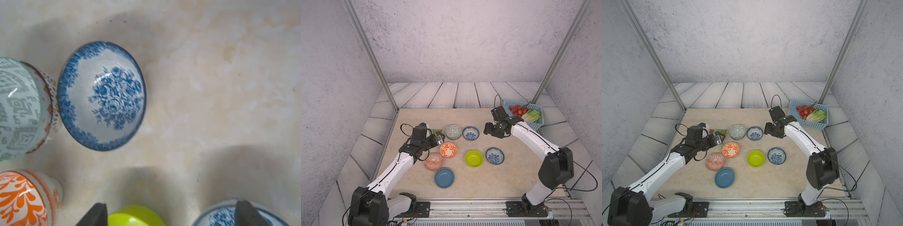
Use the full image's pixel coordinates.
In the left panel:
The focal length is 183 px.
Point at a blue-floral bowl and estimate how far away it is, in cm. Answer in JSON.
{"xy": [102, 96], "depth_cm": 25.6}
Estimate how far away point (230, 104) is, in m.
0.229
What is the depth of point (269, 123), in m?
0.218
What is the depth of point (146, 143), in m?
0.260
